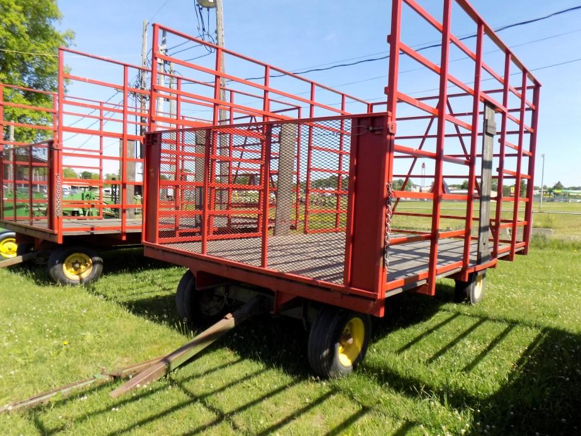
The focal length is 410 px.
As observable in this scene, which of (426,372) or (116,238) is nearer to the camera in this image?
(426,372)

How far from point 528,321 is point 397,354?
2076mm

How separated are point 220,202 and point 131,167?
3231 millimetres

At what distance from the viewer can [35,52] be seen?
15.7m

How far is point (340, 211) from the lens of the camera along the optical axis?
3.38 meters

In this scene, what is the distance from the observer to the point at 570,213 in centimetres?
1273

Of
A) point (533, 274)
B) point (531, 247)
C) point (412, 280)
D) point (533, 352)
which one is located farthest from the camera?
point (531, 247)

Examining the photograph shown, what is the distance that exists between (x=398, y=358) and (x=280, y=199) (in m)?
2.82

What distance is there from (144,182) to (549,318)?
5347mm

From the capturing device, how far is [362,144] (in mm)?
3017

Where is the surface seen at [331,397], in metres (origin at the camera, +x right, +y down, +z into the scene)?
(0.33, 1.43, 3.25)

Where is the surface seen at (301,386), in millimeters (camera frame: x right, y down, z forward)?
(91, 1405, 3405)

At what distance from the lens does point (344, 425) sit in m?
2.89

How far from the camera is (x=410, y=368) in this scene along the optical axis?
3723 mm

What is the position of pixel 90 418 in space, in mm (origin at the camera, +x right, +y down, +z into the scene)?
(-1404, 1400, 2856)

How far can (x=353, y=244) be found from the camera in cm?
311

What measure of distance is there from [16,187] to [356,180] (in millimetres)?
6878

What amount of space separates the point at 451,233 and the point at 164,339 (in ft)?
10.2

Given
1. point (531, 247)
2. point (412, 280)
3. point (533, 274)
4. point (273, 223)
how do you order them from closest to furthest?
point (412, 280) < point (273, 223) < point (533, 274) < point (531, 247)

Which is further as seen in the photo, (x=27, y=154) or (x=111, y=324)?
(x=27, y=154)

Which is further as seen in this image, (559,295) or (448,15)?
(559,295)

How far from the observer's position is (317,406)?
3134mm

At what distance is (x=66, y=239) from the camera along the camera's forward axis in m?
6.71
